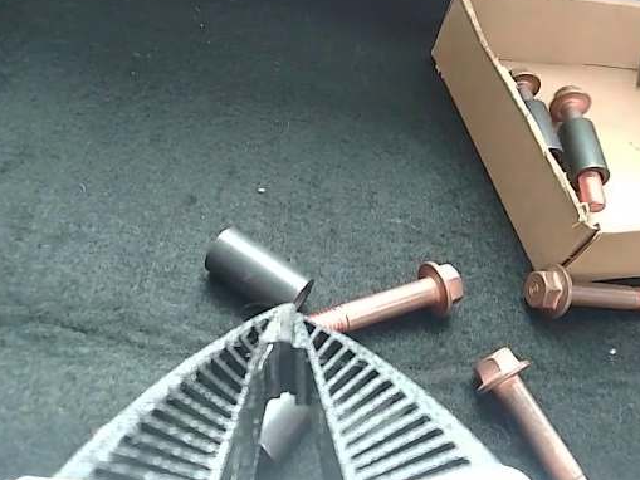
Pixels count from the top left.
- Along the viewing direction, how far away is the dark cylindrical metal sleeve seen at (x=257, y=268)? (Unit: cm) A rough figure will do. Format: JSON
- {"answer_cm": 18}
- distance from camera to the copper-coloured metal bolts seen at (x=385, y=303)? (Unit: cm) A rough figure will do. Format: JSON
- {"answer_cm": 19}
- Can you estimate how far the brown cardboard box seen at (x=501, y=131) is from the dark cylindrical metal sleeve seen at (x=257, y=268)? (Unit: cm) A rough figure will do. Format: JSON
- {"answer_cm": 13}
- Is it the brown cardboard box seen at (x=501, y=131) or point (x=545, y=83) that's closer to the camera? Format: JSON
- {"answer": "brown cardboard box seen at (x=501, y=131)"}
